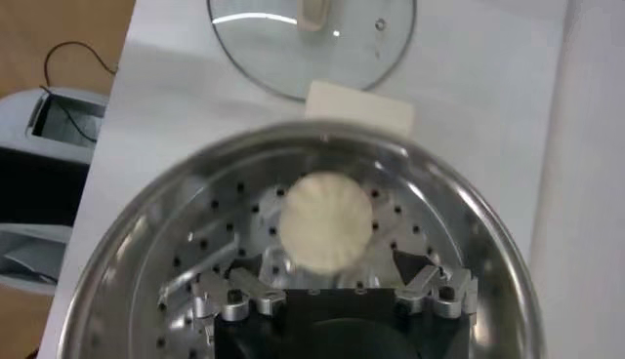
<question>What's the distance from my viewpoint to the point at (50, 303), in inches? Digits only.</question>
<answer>39.6</answer>
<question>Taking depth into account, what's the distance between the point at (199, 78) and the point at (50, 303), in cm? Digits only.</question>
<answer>103.9</answer>
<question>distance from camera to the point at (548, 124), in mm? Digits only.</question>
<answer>446</answer>
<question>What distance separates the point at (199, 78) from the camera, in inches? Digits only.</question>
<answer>16.6</answer>
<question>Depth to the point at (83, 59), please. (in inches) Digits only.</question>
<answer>44.6</answer>
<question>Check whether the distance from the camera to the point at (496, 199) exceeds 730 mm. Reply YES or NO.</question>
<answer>NO.</answer>
